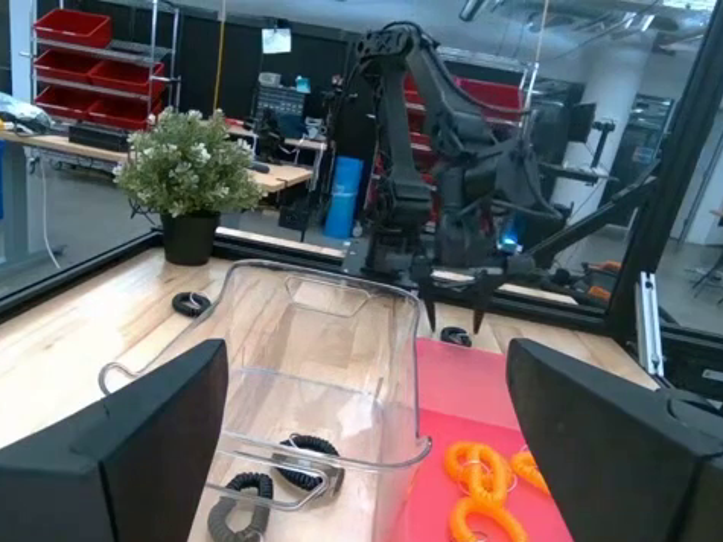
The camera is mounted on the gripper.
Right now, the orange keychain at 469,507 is 29.1 cm from the gripper tips.
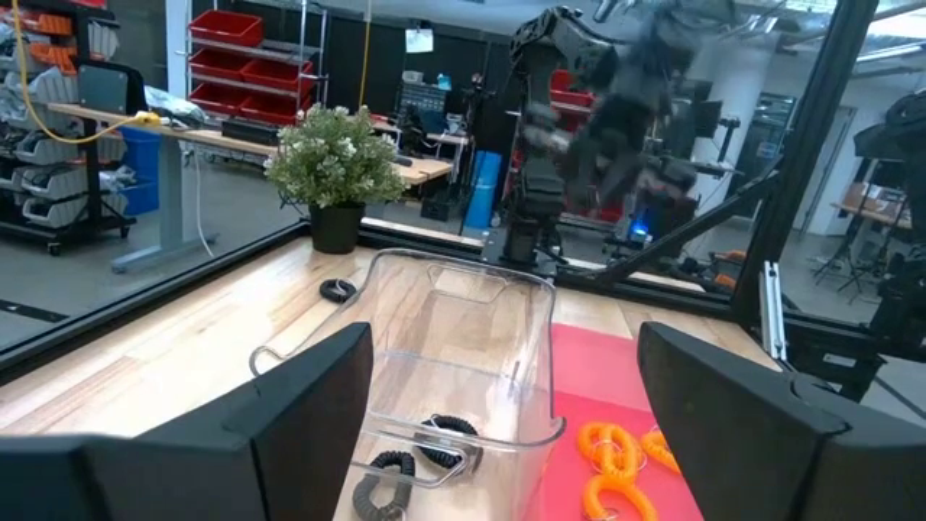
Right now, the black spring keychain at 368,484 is 25.8 cm from the gripper tips.
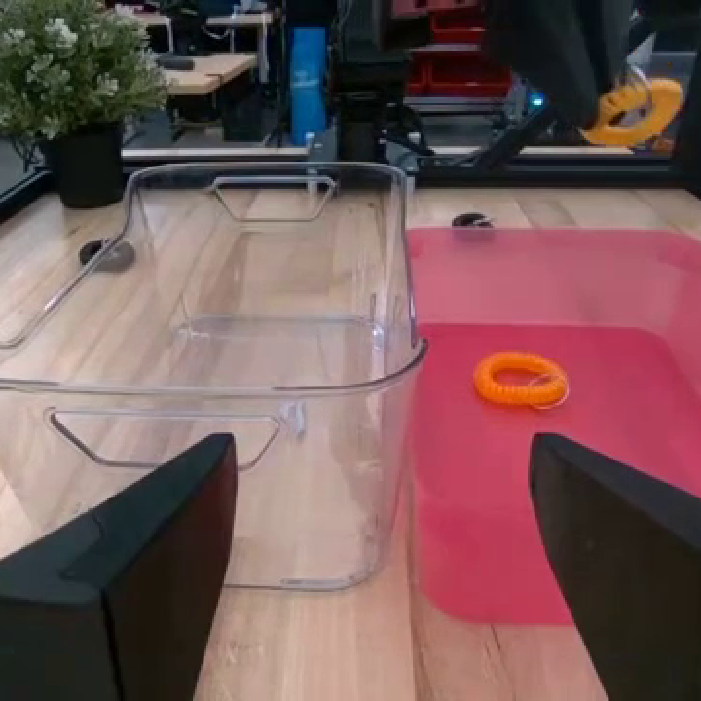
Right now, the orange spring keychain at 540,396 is 27.7 cm from the gripper tips.
